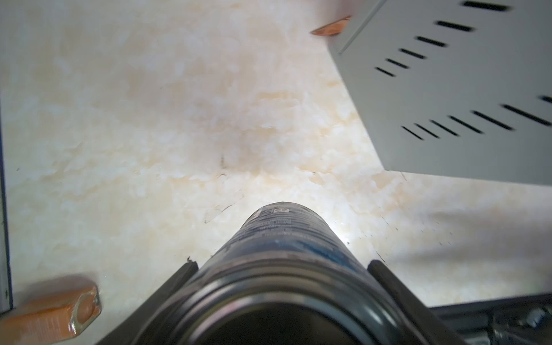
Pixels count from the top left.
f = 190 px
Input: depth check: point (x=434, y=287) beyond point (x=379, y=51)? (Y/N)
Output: Y
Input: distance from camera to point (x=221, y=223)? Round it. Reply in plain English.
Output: The estimated depth of point (x=221, y=223) from the camera is 30 centimeters.
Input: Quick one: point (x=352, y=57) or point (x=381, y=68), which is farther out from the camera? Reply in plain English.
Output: Of the pair point (x=381, y=68) and point (x=352, y=57), the one farther out is point (x=352, y=57).
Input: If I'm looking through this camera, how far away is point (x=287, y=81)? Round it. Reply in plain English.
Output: The camera depth at point (x=287, y=81) is 30 centimeters.
